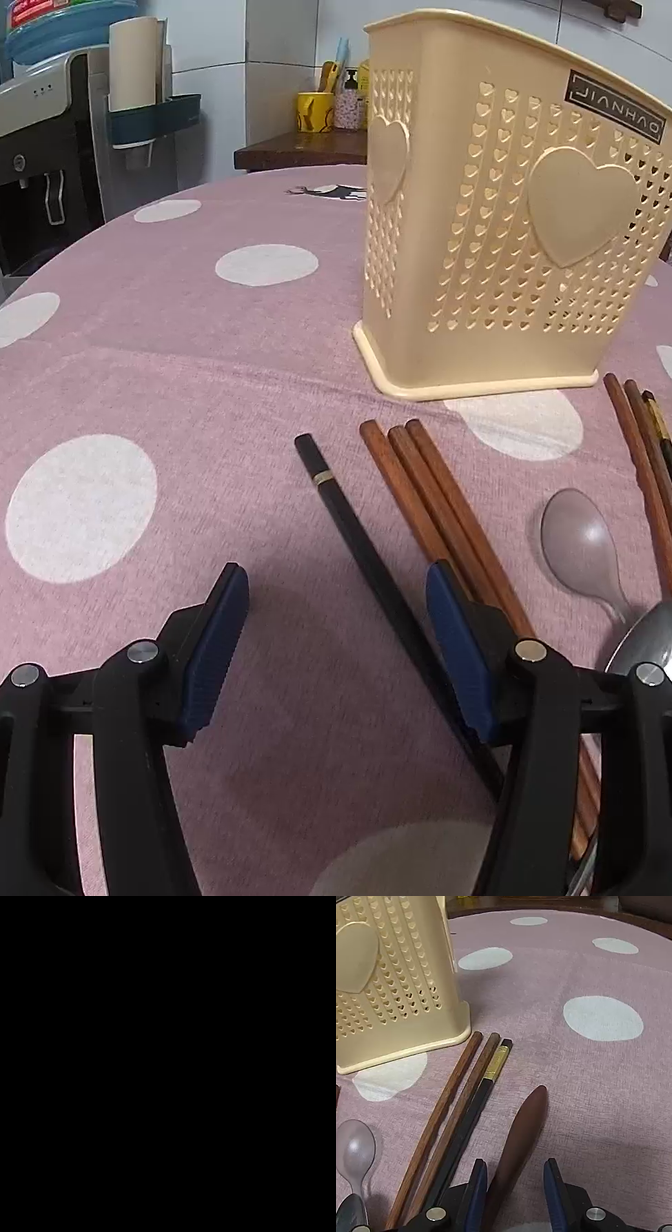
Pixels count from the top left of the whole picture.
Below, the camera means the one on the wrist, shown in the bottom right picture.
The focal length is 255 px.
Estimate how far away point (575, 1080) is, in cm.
16.4
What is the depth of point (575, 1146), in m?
0.138
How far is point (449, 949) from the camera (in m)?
0.142
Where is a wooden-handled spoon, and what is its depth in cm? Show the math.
Position in the image: (518, 1133)
Edges: (500, 1157), (523, 1168)
Apparent span = sqrt((523 - 500)**2 + (1168 - 1157)**2) = 25 px
True span ~ 1.4 cm
Depth = focal length * true span / apparent span = 255 * 1.4 / 25 = 14.3 cm
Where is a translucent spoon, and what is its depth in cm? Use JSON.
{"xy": [353, 1149], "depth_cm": 13.4}
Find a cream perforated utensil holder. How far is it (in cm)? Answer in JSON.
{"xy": [362, 976], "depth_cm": 12.9}
